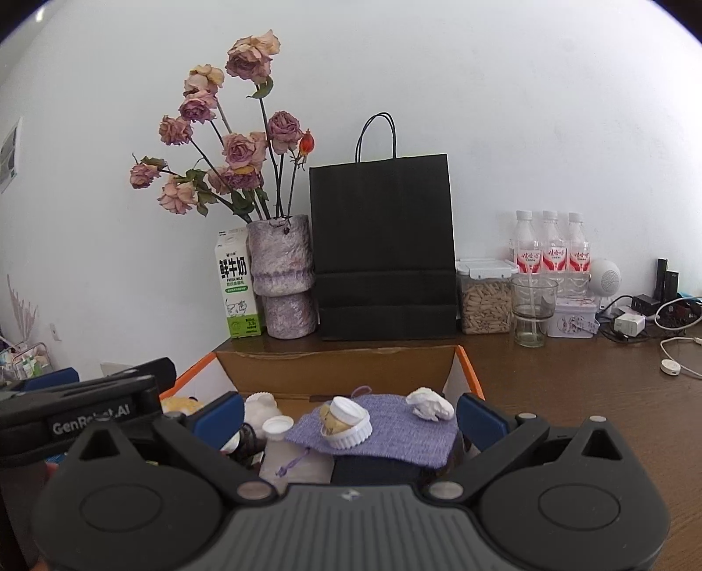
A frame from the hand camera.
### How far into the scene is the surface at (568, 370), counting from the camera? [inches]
16.1in.

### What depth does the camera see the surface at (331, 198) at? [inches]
22.3in.

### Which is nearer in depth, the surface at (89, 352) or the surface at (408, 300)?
The surface at (408, 300).

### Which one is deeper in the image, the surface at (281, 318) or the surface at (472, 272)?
The surface at (281, 318).

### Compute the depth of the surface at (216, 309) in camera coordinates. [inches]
31.8in.

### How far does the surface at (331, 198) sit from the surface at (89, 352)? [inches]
46.9in.

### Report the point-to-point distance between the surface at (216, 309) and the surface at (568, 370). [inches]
31.4in.

